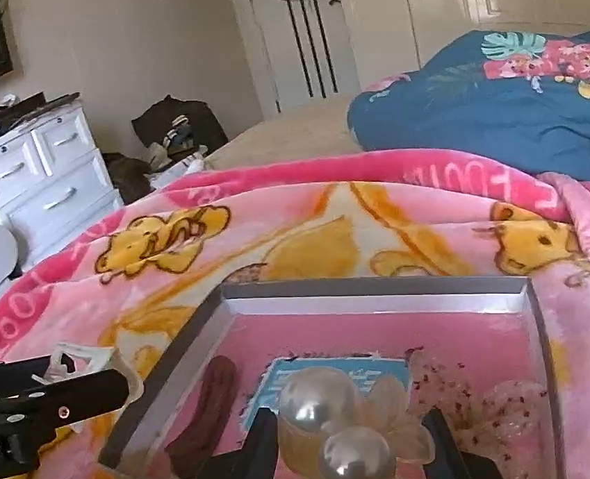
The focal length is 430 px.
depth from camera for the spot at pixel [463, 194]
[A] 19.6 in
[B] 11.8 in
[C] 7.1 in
[A] 19.6 in
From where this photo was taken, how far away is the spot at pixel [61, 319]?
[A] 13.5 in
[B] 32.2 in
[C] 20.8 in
[C] 20.8 in
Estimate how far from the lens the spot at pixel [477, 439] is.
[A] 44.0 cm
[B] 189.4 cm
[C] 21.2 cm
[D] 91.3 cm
[C] 21.2 cm
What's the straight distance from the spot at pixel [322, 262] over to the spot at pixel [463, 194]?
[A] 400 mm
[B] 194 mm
[B] 194 mm
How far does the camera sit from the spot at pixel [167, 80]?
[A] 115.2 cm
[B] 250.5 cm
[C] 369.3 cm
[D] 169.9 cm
[B] 250.5 cm
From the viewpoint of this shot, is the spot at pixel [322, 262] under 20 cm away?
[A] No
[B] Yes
[A] No
